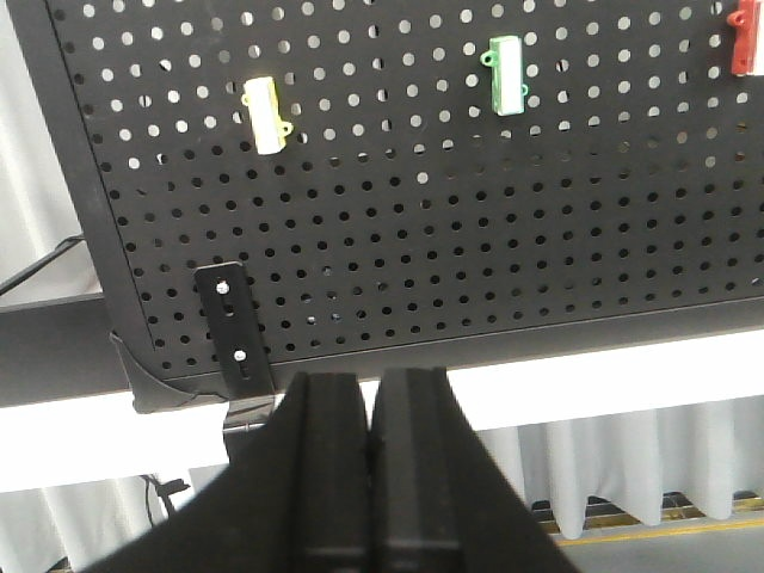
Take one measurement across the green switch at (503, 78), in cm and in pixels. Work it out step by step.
True size ≈ 4.0 cm
Opposite edges: (499, 35), (508, 115)
Size in pixels = √((508 - 499)² + (115 - 35)²) = 81 px
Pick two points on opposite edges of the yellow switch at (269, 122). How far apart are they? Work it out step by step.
True size ≈ 3.8 cm
Opposite edges: (256, 79), (278, 152)
Size in pixels = √((278 - 256)² + (152 - 79)²) = 76 px
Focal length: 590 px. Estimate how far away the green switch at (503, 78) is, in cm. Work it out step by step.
Depth = focal length · true size / size in pixels = 590 · 4.0 / 81 = 29.1 cm
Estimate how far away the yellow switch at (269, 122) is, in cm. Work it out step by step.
Depth = focal length · true size / size in pixels = 590 · 3.8 / 76 = 29.5 cm
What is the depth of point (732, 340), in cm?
36.9
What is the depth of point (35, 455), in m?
0.38
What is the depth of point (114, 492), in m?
1.26
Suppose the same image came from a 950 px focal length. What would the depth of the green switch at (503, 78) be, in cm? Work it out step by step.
Depth = focal length · true size / size in pixels = 950 · 4.0 / 81 = 46.9 cm
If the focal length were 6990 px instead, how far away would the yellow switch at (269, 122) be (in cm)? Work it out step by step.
Depth = focal length · true size / size in pixels = 6990 · 3.8 / 76 = 349.5 cm
